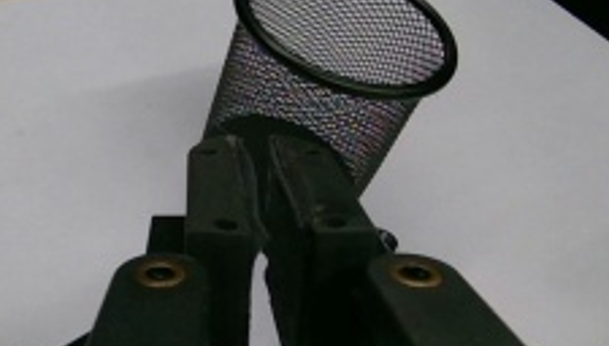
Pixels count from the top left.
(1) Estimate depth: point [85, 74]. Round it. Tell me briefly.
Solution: Around 12 in.
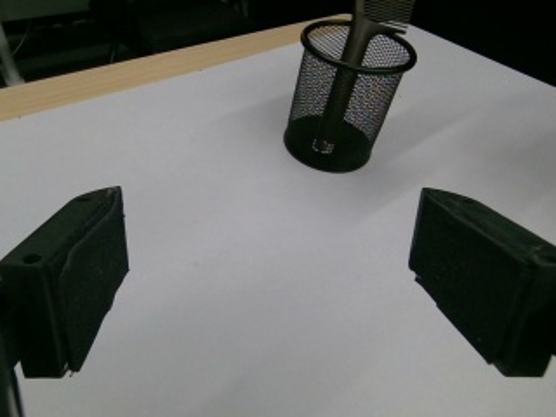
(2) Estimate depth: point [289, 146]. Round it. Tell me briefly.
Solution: Around 14 in.
